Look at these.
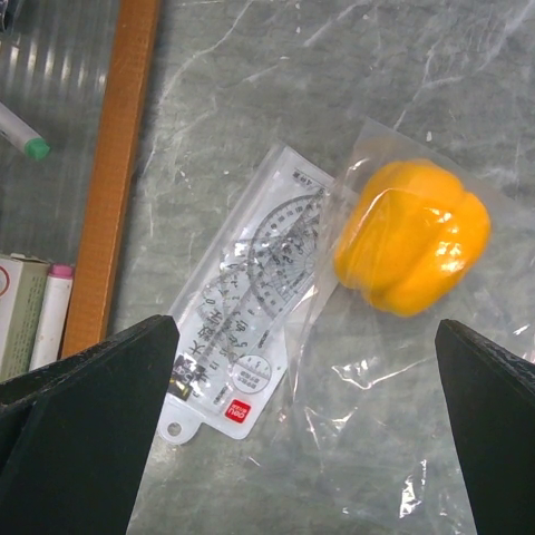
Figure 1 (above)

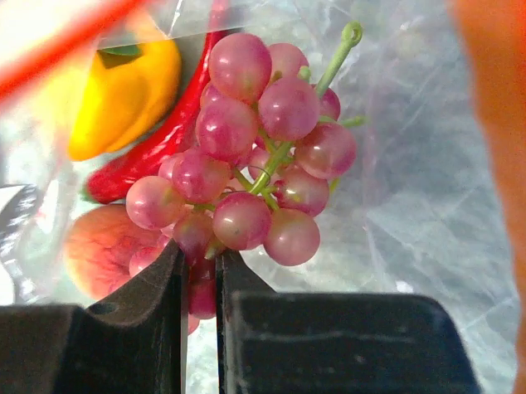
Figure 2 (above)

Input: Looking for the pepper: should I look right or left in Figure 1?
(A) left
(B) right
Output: (B) right
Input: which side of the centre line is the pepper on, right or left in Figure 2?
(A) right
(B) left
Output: (B) left
